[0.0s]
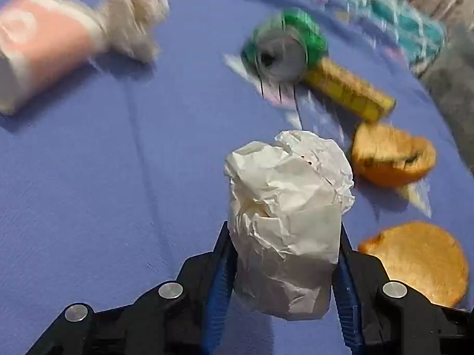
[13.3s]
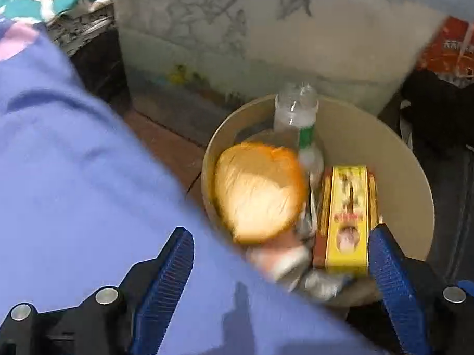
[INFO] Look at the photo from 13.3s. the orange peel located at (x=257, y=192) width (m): 0.077
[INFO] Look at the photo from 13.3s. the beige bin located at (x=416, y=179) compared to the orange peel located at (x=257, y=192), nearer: orange peel
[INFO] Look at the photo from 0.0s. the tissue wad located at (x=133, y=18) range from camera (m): 0.195
